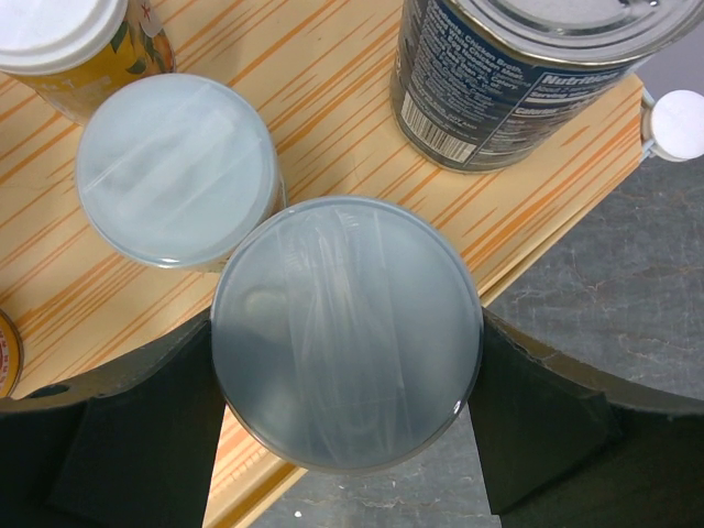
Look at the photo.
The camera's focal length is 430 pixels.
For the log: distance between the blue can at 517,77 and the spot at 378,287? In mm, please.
71 millimetres
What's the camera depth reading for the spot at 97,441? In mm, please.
67 millimetres
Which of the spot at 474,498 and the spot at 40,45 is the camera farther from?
The spot at 474,498
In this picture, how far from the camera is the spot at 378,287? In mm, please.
117 millimetres
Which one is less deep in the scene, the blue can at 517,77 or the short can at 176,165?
The blue can
